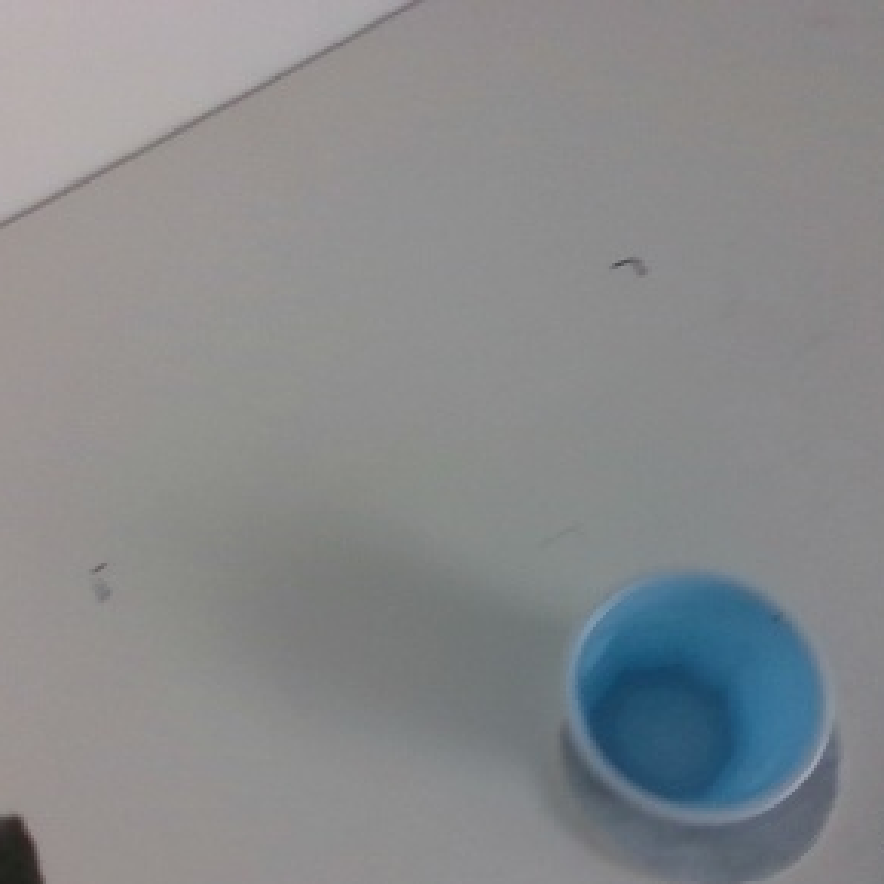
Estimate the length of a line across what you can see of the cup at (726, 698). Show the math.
True size: about 8.0 cm
Endpoints: (570, 698), (830, 698)
Size in the image = 830 - 570 = 260 px
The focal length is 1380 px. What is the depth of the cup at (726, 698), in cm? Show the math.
Distance = focal length * true size / size in the image = 1380 * 8.0 / 260 = 42.5 cm
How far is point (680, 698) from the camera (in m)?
0.464
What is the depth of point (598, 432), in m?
0.510
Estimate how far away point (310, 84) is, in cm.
55.9
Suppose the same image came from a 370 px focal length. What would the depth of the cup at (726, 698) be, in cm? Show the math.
Distance = focal length * true size / size in the image = 370 * 8.0 / 260 = 11.4 cm
